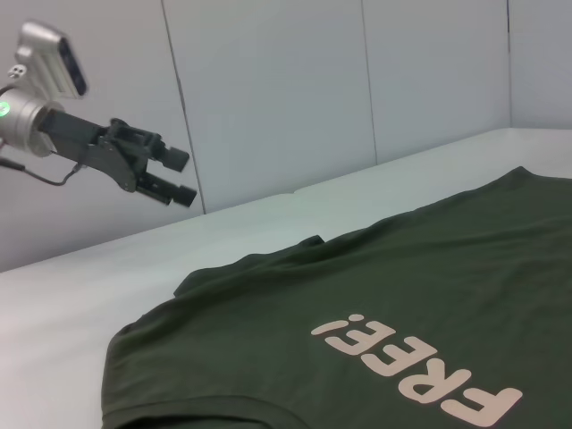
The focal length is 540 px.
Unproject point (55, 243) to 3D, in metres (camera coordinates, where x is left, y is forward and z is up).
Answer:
(0.367, 0.850, -0.043)

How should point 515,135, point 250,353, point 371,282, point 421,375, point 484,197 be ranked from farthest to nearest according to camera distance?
point 515,135 → point 484,197 → point 371,282 → point 250,353 → point 421,375

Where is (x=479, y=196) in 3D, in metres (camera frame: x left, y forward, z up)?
(-0.264, 0.766, 0.028)

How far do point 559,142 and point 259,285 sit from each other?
2.469ft

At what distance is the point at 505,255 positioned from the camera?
1.840 ft

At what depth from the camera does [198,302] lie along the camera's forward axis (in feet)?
1.757

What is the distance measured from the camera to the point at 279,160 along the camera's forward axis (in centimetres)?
101.2

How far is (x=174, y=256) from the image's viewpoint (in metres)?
0.740

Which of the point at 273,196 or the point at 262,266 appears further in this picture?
the point at 273,196

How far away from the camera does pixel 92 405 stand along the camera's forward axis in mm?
425

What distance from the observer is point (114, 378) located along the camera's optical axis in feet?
1.441

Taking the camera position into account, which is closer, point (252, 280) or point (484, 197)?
point (252, 280)

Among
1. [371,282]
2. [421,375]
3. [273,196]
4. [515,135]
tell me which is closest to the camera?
[421,375]

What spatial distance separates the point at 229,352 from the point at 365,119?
74.1 centimetres

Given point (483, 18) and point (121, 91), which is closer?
point (121, 91)

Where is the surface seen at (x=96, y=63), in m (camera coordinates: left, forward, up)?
(0.297, 0.835, 0.234)

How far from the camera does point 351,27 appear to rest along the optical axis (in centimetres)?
103.8

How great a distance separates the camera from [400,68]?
1.109m

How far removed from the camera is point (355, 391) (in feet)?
1.222

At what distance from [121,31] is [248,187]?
33.1cm

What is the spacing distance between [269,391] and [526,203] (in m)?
0.476

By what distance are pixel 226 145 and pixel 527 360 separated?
2.232 ft

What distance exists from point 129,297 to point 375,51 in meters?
0.707
